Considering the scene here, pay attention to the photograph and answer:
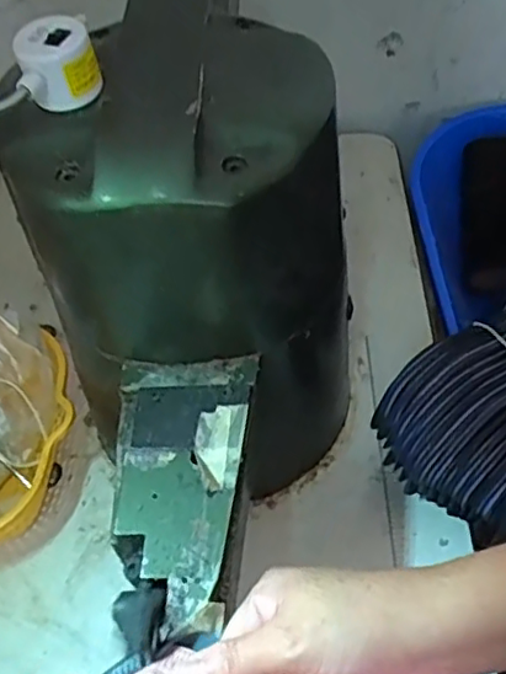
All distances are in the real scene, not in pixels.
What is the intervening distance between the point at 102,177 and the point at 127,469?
0.540ft

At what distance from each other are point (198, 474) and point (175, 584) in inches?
2.52

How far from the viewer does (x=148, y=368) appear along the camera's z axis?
18.24 inches

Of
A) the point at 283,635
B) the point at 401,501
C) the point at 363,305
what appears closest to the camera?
the point at 283,635

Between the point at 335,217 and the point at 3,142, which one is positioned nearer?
the point at 3,142

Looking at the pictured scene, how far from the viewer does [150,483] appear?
1.361 ft

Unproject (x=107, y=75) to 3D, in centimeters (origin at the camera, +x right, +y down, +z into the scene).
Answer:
(-7.9, -14.3, 40.6)

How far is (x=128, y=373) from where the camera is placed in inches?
18.26

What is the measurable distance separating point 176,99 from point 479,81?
0.634m

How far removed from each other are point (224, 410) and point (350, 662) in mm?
171

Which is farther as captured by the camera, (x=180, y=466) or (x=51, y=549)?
(x=51, y=549)

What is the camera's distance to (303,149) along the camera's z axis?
389 millimetres

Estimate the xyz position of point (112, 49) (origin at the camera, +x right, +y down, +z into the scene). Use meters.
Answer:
(-0.079, -0.163, 0.423)

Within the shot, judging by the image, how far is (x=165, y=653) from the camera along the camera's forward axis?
0.346m

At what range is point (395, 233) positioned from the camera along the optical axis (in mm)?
775

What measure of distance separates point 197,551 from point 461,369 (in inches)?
11.14

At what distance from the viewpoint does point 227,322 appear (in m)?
0.461

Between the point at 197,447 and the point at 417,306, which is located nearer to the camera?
the point at 197,447

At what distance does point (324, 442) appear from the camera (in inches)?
24.45

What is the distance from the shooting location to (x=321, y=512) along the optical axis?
1.911ft

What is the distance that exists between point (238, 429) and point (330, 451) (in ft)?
0.688

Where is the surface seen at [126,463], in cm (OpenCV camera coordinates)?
(-7.4, 7.4, 42.6)

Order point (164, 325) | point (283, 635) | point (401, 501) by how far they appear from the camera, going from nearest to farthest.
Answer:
point (283, 635) < point (164, 325) < point (401, 501)
